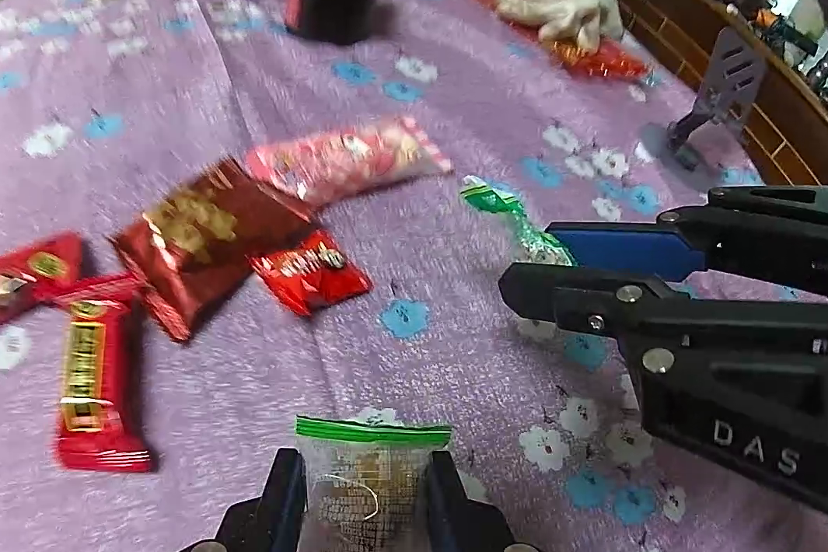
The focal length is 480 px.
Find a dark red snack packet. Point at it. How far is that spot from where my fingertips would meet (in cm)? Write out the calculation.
Where the fingertips would meet: pixel (360, 461), depth ≈ 13.1 cm
Dark red snack packet: pixel (310, 277), depth ≈ 17.1 cm
Ahead = object depth − fingertip depth = 17.1 − 13.1 = 4.0 cm
Right of the fingertips ≈ -1.8 cm
Down from the fingertips ≈ -5.6 cm
Straight-line distance = √(ahead² + right² + down²) = √(4.0² + (-1.8)² + (-5.6)²) = 7.1 cm
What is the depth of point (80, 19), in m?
0.254
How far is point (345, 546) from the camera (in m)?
0.111
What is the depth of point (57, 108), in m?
0.205
